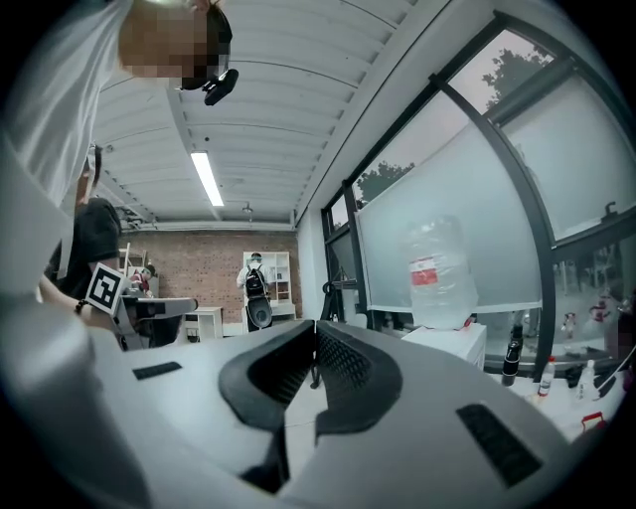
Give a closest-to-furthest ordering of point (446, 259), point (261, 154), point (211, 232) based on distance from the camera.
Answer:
1. point (446, 259)
2. point (261, 154)
3. point (211, 232)

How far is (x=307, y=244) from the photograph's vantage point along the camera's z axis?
302.0 cm

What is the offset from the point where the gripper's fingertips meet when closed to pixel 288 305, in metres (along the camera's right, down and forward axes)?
(-0.550, 1.043, 2.735)

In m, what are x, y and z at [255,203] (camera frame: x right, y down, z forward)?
(-1.308, -1.007, 3.023)

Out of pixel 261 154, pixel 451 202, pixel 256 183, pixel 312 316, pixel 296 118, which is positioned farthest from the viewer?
pixel 312 316

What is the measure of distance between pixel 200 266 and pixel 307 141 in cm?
335.6

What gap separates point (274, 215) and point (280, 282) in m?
1.667

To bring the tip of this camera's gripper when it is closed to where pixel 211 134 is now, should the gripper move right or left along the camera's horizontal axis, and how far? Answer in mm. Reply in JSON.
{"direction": "left", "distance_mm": 1289}

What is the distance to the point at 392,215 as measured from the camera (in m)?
1.428

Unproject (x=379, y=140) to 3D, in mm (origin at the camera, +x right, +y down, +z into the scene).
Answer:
(711, -1253, 1426)

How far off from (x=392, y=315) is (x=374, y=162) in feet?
6.101

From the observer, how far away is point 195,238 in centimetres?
303.3

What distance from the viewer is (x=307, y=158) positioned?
202.7 cm

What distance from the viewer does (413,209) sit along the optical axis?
1.176m

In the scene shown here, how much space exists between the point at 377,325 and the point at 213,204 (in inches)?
121.43

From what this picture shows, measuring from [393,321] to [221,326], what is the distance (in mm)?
3207

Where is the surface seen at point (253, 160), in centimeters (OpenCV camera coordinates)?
(-92.2, -131.4, 192.1)

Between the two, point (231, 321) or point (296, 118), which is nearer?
point (296, 118)

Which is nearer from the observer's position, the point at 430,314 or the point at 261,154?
the point at 430,314

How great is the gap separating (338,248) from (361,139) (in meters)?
1.690

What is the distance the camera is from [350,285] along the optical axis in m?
2.068

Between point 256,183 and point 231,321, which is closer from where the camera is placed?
point 256,183

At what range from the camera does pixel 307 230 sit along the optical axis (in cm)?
302.0

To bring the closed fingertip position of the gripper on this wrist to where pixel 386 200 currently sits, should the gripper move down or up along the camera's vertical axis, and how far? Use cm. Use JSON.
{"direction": "up", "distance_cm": 58.9}

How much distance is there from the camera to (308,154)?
195.5cm

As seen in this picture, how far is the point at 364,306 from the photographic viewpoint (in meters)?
1.742

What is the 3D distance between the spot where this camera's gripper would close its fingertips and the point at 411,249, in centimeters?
60.0
